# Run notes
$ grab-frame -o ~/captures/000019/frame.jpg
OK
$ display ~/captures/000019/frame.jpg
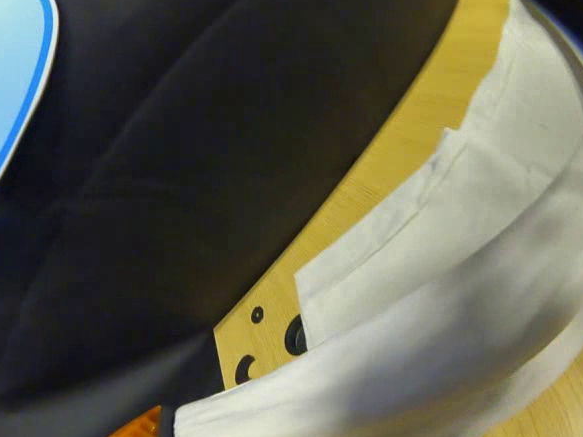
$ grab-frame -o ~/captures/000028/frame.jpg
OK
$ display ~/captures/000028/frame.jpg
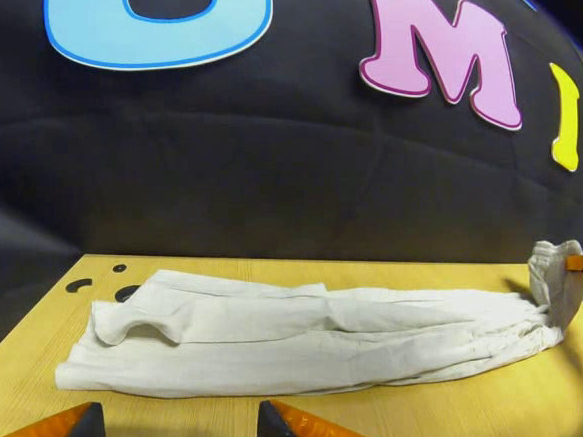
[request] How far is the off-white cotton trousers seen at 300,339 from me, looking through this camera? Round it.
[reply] roughly 33cm
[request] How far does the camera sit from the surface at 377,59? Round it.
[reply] roughly 35cm
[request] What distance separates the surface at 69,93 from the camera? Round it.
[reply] roughly 30cm
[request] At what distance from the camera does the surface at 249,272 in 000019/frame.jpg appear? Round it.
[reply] roughly 38cm
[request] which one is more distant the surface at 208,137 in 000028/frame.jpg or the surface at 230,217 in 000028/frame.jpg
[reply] the surface at 230,217 in 000028/frame.jpg
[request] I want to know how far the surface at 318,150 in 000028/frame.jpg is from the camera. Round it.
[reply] roughly 41cm
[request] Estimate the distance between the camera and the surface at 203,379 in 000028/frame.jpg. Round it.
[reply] roughly 25cm
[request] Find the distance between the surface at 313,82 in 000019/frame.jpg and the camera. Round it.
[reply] roughly 27cm
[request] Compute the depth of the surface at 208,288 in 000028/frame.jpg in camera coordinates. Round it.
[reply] roughly 42cm
